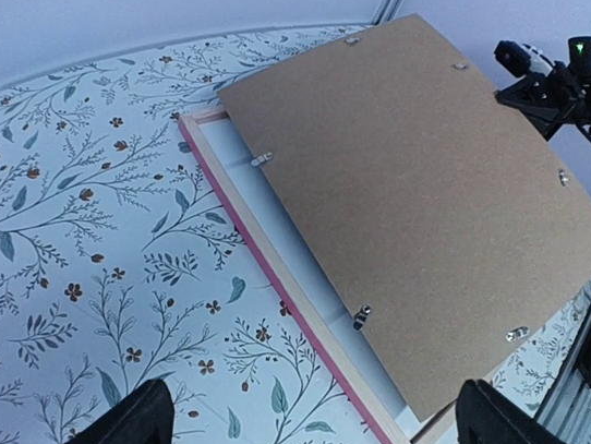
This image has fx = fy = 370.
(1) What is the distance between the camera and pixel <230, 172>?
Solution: Close to 0.402 metres.
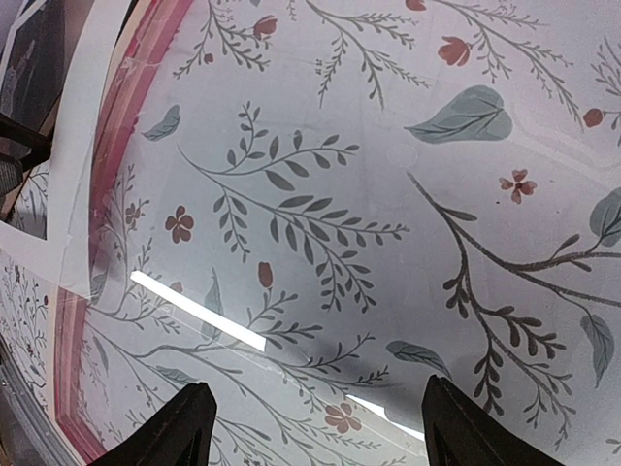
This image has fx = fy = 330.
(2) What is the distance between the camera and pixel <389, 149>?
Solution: Close to 0.103 metres.
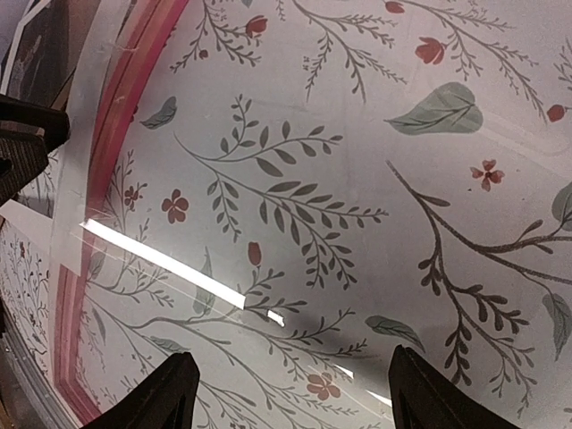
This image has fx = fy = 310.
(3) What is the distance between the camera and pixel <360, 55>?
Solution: Close to 0.104 metres.
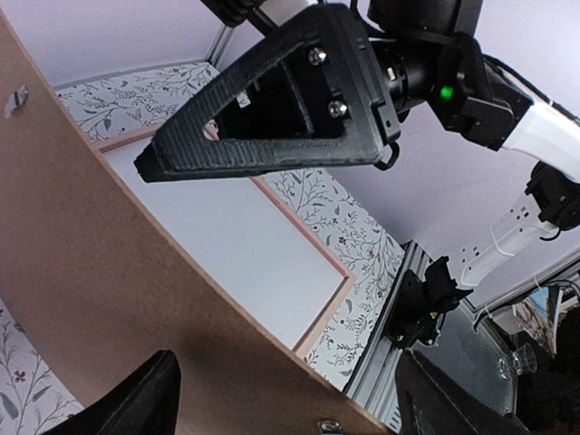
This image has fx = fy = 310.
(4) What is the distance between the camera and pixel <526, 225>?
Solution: Close to 0.341 metres.
